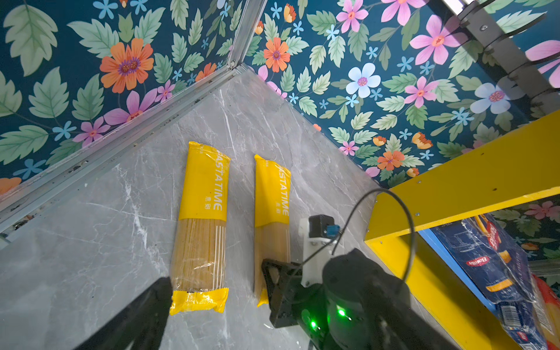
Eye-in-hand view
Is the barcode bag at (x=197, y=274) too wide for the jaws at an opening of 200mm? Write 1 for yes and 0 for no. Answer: 0
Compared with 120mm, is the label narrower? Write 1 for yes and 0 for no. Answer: 1
